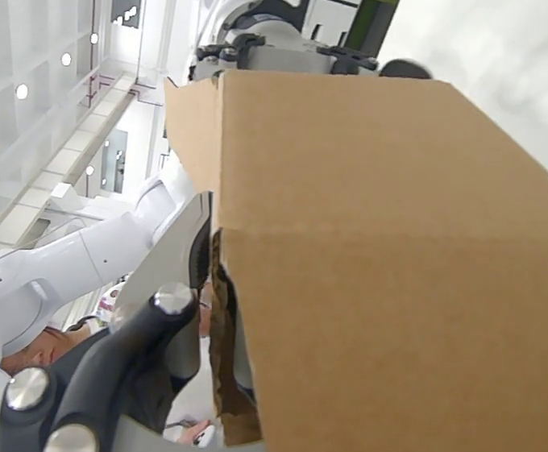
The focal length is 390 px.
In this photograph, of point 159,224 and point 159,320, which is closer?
point 159,320

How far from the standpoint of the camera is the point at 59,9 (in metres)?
5.072

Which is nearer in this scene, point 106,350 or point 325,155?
point 106,350

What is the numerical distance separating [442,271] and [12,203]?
6538mm

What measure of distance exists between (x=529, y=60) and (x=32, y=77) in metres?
6.557

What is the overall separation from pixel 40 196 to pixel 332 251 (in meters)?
6.362

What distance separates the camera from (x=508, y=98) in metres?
0.311

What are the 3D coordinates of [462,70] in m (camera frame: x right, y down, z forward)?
(0.185, -0.154, 0.370)

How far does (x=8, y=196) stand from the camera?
205.38 inches

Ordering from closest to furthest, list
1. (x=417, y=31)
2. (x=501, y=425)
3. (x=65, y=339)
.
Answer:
(x=501, y=425) → (x=417, y=31) → (x=65, y=339)

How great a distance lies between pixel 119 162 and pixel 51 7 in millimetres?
2502

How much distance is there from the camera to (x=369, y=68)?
0.735ft

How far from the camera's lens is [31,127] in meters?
5.400

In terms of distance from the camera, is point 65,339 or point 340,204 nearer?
point 340,204

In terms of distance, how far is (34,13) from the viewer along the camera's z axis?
4.655 metres

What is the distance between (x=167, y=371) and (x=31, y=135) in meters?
6.674

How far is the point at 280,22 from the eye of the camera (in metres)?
0.259

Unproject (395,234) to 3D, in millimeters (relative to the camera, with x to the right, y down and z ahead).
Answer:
(23, 1, 75)

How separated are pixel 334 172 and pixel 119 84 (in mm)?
7017

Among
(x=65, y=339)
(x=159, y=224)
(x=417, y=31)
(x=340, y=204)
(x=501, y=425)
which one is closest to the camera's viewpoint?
(x=501, y=425)

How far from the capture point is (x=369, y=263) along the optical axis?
7.0cm

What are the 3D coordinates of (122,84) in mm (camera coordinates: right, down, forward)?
(-2584, -2458, 6076)

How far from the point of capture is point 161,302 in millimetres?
78
